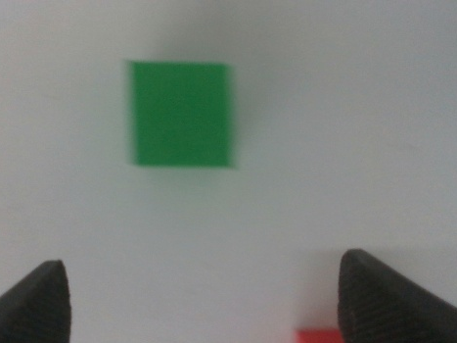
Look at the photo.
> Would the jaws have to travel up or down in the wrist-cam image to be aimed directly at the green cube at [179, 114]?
Up.
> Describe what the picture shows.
A blurry view past two dark gripper fingers shows a green square block on a pale grey surface, with part of a red object at the bottom edge.
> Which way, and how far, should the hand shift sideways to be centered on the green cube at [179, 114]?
Left 0.012 m.
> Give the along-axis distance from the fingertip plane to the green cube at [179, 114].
0.109 m.
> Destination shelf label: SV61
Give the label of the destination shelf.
SV61
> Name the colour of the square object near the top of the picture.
Green
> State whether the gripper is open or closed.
Open
